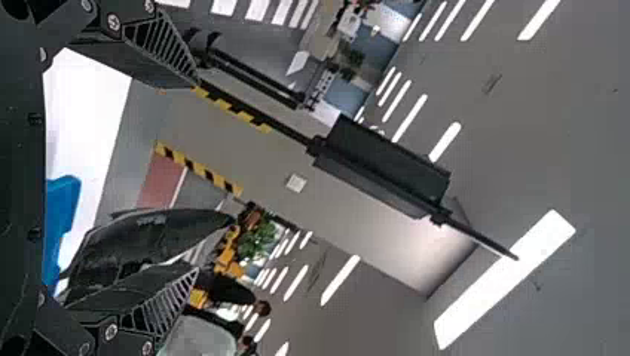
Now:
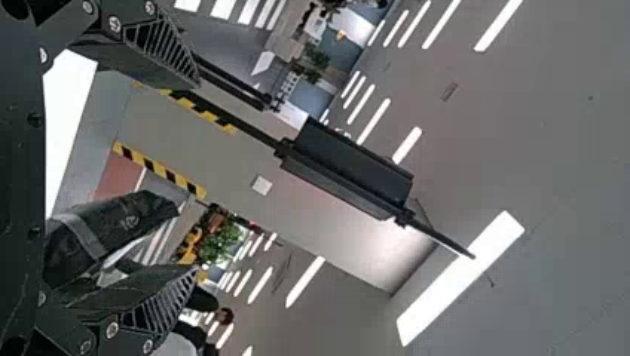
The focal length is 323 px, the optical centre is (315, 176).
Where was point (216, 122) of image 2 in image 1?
[251, 122]
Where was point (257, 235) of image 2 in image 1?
[293, 233]
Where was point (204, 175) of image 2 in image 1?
[240, 175]
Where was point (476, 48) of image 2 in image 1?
[519, 38]
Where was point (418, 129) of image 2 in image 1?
[457, 125]
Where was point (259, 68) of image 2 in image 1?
[293, 68]
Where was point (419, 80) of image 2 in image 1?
[458, 74]
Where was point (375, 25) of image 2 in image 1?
[411, 20]
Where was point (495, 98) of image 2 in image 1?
[542, 90]
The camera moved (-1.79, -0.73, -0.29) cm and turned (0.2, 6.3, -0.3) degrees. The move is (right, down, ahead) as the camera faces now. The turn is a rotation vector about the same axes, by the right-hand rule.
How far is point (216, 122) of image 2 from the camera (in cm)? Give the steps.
In image 1: (251, 122)
Lens distortion: small
With the camera's turn undone = (251, 122) rotated by (-0.2, -6.3, 0.3) degrees = (213, 121)
Shift in x = 213 - 216 = -3 px, too small to triangulate
Depth by eye ≈ 231.8 cm
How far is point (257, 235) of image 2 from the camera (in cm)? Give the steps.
In image 1: (293, 233)
Lens distortion: small
With the camera's turn undone = (293, 233) rotated by (-0.2, -6.3, 0.3) degrees = (257, 235)
Shift in x = 257 - 257 = 0 px, too small to triangulate
Depth by eye ≈ 998.2 cm
